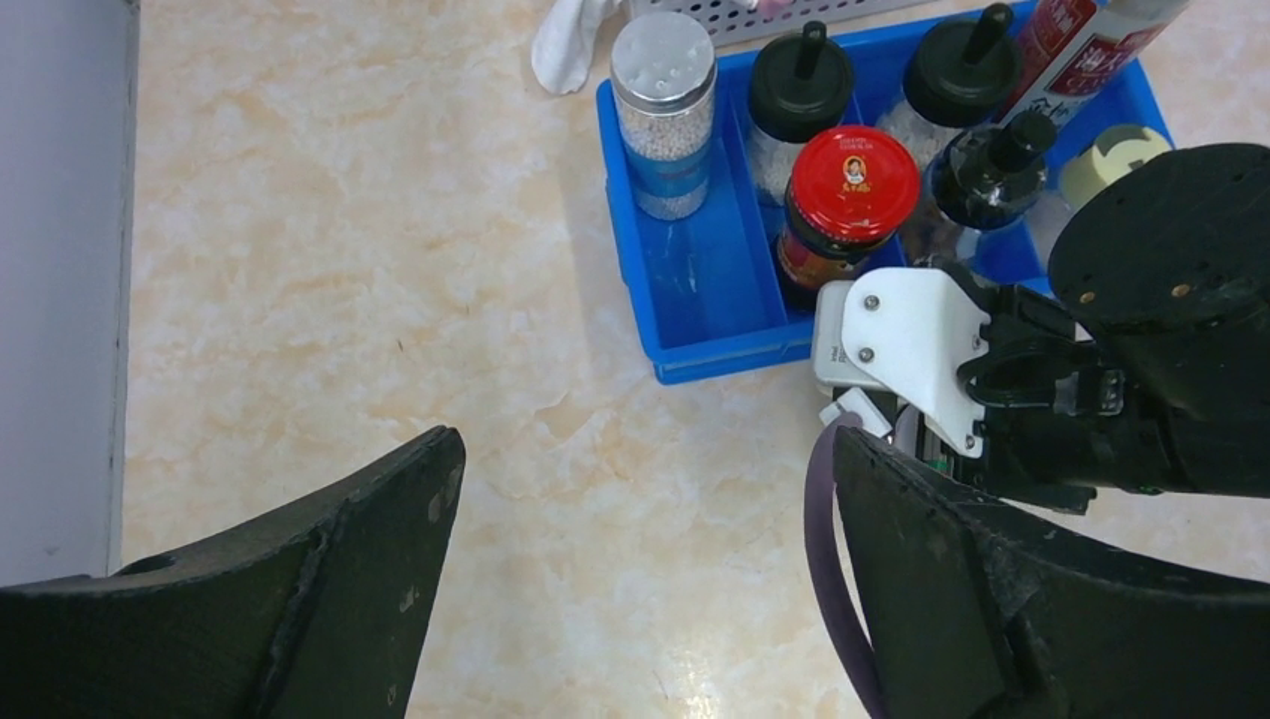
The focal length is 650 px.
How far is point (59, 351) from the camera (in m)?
0.48
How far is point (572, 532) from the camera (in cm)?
44.2
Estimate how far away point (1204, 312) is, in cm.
15.4
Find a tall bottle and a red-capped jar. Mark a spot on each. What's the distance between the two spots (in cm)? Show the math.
Tall bottle: at (986, 179), depth ≈ 35.9 cm
Red-capped jar: at (852, 190), depth ≈ 33.8 cm
Gap in the image plane ≈ 8.3 cm
Depth gap = 35.9 − 33.8 = 2.1 cm
Total distance = √(gap in the image plane² + depth gap²) = √(8.3² + 2.1²) = 8.6 cm
